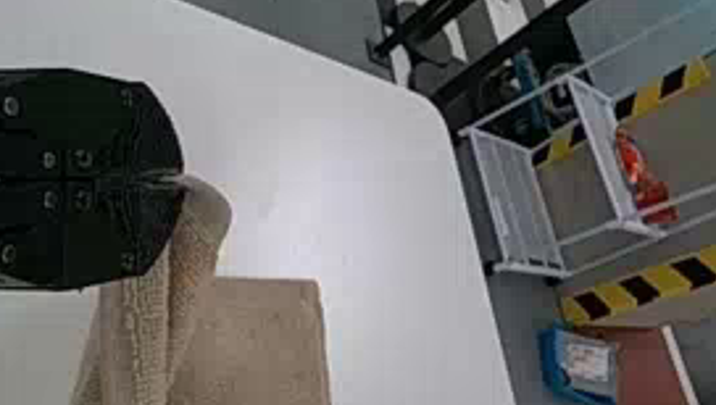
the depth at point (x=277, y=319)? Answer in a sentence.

Looking through the camera, point (x=277, y=319) is about 0.37 meters away.

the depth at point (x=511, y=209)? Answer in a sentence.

Looking through the camera, point (x=511, y=209) is about 2.06 meters away.

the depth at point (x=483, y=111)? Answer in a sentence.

Looking through the camera, point (x=483, y=111) is about 2.35 meters away.

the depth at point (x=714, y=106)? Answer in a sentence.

Looking through the camera, point (x=714, y=106) is about 1.83 meters away.

